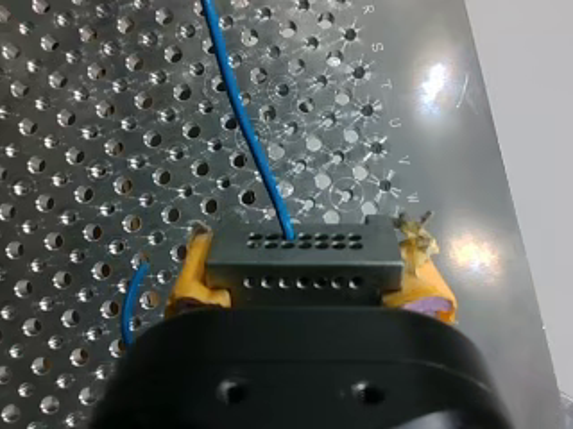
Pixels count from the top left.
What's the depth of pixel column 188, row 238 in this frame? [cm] 27.6 cm.
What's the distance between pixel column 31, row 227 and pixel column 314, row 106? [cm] 15.8 cm.
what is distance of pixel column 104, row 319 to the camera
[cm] 27.5 cm.
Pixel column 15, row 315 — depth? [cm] 27.6 cm.
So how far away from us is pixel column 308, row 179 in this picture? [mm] 276 mm.
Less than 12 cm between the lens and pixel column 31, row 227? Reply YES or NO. NO.
